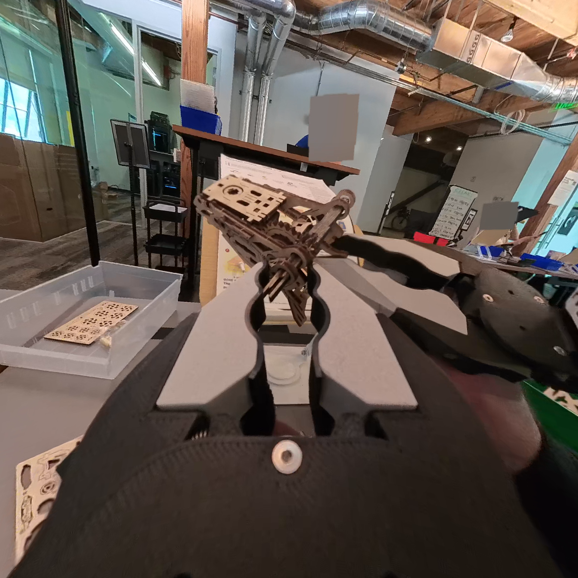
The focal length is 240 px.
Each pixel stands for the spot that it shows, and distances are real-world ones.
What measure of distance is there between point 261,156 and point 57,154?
261.3 centimetres

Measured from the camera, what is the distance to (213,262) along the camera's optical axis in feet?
1.317

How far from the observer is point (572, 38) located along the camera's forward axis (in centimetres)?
265.1

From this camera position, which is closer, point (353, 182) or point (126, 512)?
point (126, 512)

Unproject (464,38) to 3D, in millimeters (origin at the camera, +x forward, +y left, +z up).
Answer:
(2610, -1894, 2697)

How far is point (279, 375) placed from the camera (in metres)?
0.499

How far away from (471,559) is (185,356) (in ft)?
0.245

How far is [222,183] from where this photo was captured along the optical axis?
0.163m

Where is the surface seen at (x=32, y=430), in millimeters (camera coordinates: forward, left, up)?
(331, 350, -193)

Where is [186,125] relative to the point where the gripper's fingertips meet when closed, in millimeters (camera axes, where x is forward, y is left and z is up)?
(1268, 600, 941)

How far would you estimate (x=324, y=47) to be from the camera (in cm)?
355.0

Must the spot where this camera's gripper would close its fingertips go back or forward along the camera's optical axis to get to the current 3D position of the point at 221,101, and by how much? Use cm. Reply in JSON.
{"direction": "forward", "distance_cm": 315.7}

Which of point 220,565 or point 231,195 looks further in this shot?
point 231,195

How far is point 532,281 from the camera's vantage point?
9.958ft

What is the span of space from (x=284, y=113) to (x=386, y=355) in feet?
15.925

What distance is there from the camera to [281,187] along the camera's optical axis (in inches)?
21.45

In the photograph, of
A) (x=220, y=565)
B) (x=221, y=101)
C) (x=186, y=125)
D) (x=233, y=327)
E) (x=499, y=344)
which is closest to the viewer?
(x=220, y=565)

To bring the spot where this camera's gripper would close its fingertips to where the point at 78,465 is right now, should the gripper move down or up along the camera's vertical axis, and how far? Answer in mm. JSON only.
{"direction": "down", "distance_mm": 53}

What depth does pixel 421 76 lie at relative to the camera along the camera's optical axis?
363.9cm

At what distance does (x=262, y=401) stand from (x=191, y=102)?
1.646 m

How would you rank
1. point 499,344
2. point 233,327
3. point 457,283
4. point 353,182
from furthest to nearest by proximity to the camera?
point 353,182
point 457,283
point 499,344
point 233,327

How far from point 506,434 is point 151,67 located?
453.8cm

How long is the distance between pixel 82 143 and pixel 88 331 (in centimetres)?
139.7

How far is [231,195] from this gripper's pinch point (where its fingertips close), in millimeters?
59

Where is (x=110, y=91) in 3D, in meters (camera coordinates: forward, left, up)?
(3.102, 2.278, 2.528)

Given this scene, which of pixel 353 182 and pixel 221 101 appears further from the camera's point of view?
pixel 353 182

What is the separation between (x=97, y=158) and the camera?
344.9cm
